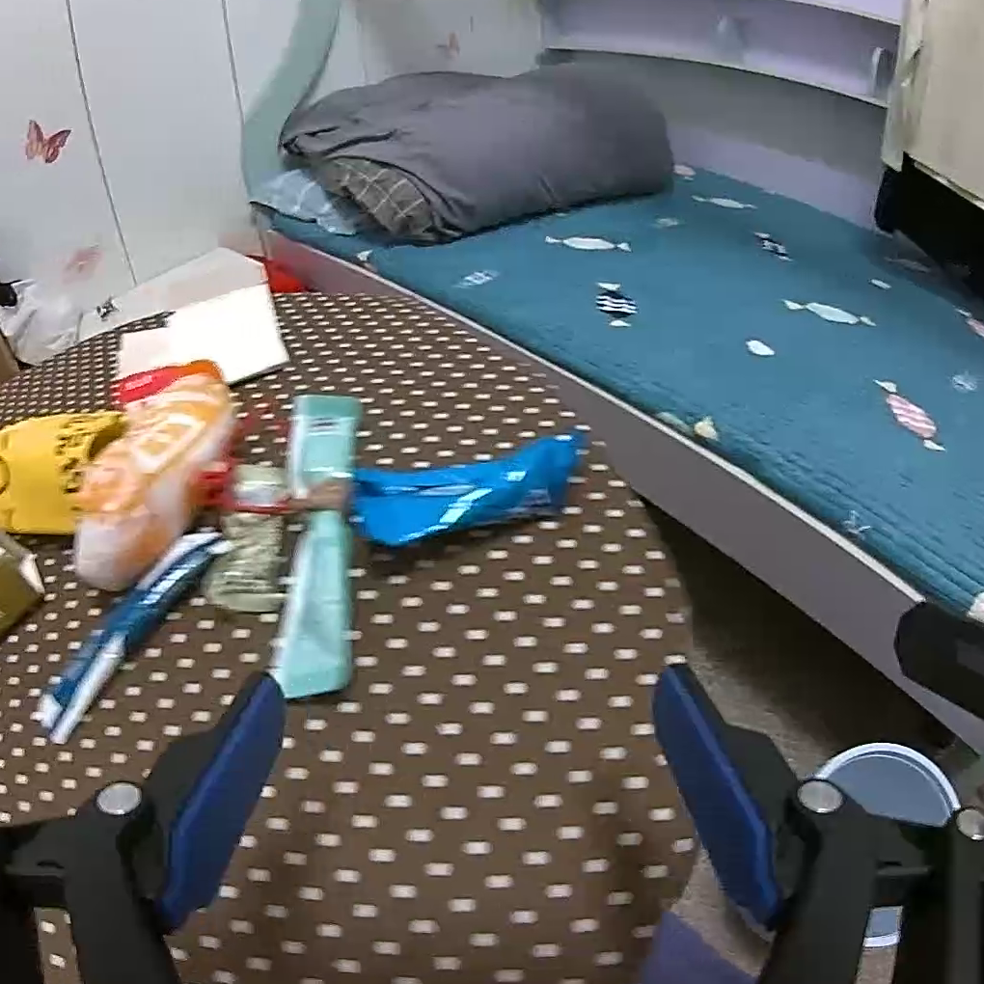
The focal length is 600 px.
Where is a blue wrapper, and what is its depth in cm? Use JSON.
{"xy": [461, 495], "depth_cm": 21.1}
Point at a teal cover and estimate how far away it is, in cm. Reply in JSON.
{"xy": [798, 341], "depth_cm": 80.2}
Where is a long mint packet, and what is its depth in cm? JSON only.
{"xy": [317, 553], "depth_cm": 20.3}
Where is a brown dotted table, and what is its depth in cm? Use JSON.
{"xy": [461, 746], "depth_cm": 16.5}
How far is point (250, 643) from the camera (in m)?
0.195
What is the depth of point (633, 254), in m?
1.056
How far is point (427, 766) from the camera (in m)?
0.162
